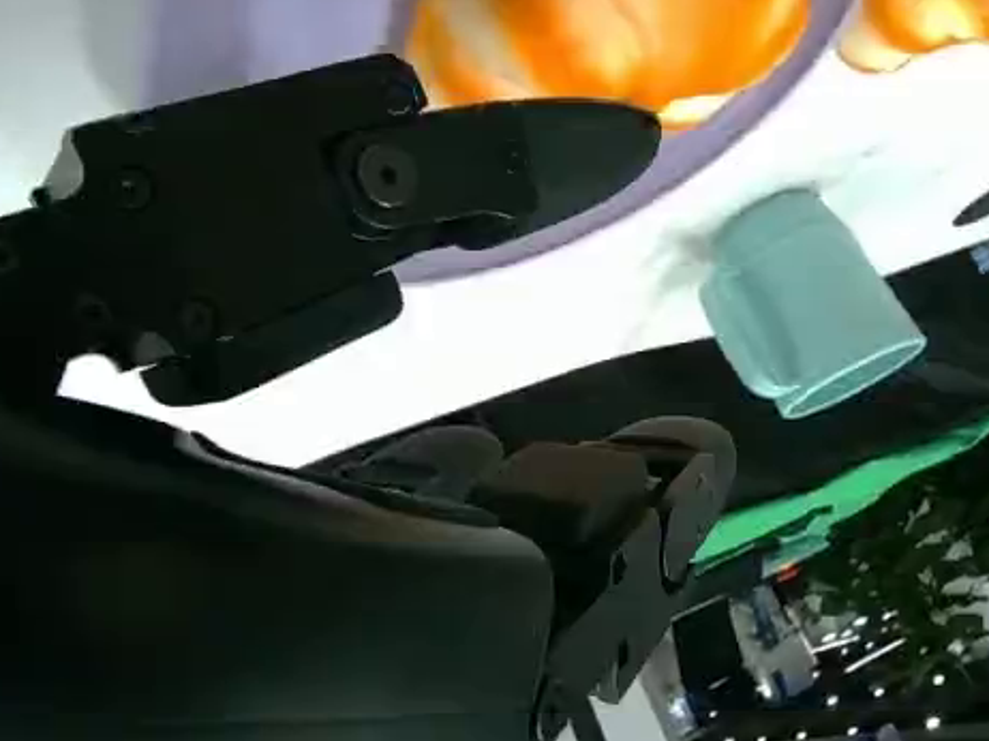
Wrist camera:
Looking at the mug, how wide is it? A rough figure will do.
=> approximately 85 millimeters
